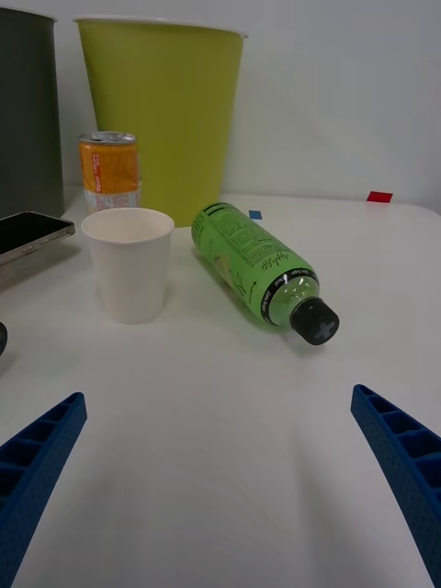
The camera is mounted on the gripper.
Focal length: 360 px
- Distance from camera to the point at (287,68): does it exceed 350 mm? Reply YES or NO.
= YES.
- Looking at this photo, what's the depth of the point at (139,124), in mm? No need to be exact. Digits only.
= 414
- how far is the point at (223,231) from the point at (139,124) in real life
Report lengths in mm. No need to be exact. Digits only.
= 178
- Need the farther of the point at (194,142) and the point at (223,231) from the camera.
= point at (194,142)
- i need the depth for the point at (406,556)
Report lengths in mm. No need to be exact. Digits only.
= 174
